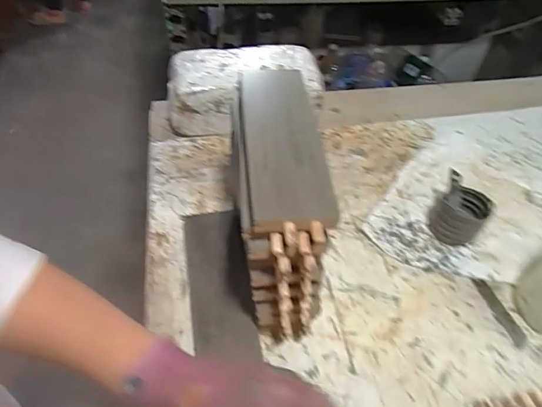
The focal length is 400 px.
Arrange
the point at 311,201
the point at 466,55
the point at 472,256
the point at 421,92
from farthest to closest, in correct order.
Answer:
the point at 466,55 > the point at 421,92 > the point at 472,256 > the point at 311,201

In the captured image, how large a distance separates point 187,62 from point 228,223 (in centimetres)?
31.1

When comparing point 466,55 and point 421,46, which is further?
point 421,46

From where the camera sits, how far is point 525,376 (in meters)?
0.442

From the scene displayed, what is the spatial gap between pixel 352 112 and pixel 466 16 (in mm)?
920

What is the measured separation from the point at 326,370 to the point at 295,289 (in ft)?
0.397

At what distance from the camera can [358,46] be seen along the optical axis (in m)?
1.786

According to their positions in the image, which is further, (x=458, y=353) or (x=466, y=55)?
(x=466, y=55)

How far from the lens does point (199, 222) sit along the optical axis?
520 mm

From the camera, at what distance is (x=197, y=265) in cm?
47.3

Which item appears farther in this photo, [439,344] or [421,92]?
[421,92]

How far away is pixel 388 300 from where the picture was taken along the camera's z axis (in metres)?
0.496

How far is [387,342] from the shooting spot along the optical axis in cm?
46.1

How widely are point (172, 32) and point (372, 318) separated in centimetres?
116.7

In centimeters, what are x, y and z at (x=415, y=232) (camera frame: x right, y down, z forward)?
(20.4, 4.1, 56.5)

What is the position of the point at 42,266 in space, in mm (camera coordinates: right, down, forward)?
(-202, 56, 354)

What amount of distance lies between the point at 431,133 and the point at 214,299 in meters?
0.499

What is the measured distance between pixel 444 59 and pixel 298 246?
1444 millimetres

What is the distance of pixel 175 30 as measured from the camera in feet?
4.283

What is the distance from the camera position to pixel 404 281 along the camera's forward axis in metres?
0.517

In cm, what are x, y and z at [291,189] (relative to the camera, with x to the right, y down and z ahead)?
(1.6, -1.1, 32.2)

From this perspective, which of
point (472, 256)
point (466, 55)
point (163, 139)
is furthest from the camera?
point (466, 55)

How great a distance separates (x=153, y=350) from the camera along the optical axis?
321 mm
